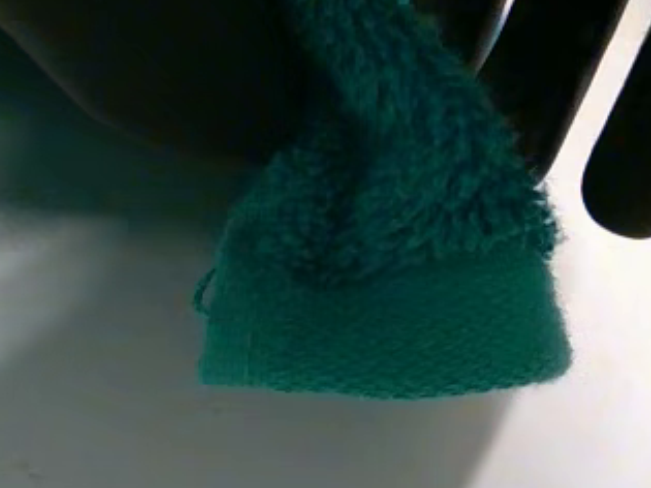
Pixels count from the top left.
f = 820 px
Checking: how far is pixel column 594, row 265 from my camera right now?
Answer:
Roughly 248 mm.
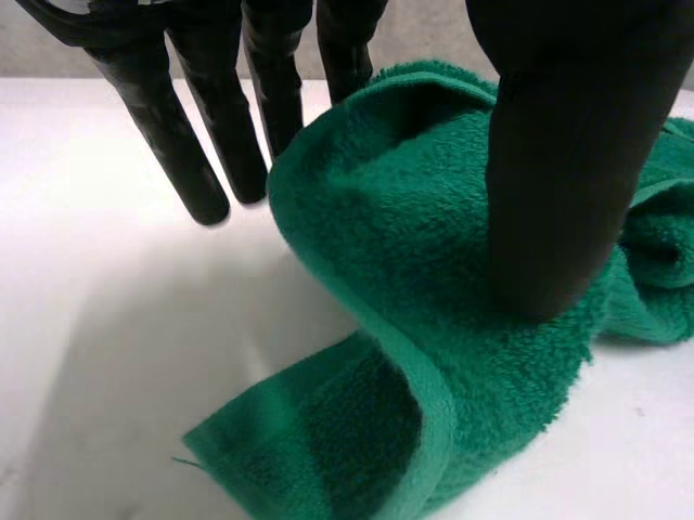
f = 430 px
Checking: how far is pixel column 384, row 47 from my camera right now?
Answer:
Roughly 638 mm.
